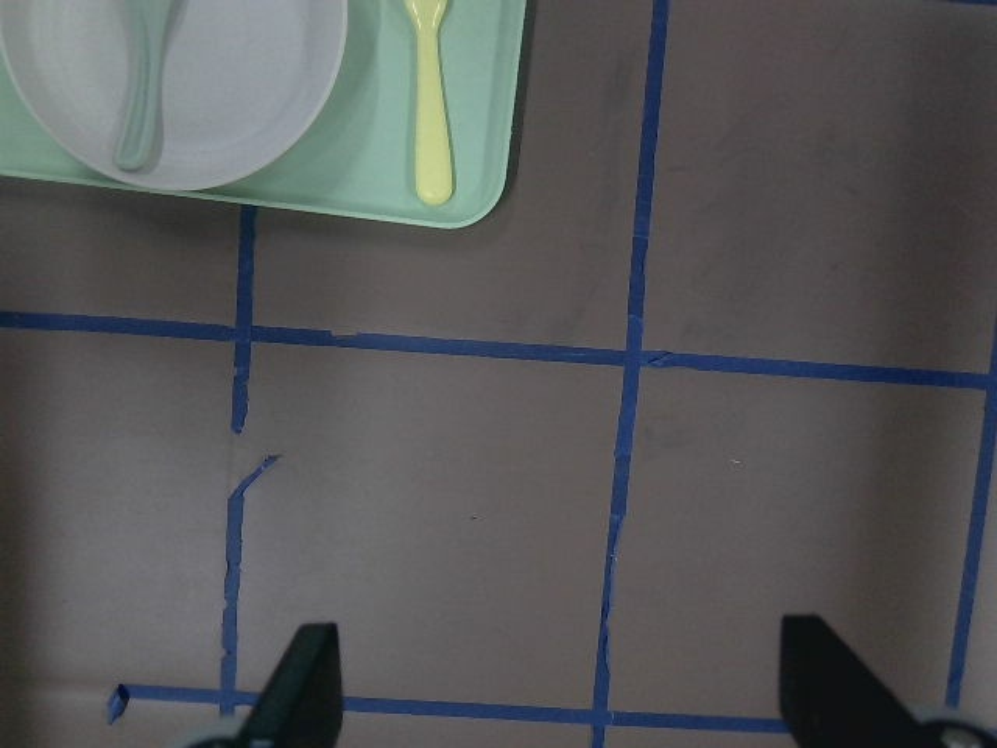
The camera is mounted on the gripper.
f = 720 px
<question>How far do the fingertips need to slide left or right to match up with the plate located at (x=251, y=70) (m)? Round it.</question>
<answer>0.17 meters left</answer>
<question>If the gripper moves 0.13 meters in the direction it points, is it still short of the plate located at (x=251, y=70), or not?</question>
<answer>Yes</answer>
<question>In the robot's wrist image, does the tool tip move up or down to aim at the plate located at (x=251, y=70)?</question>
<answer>Up</answer>
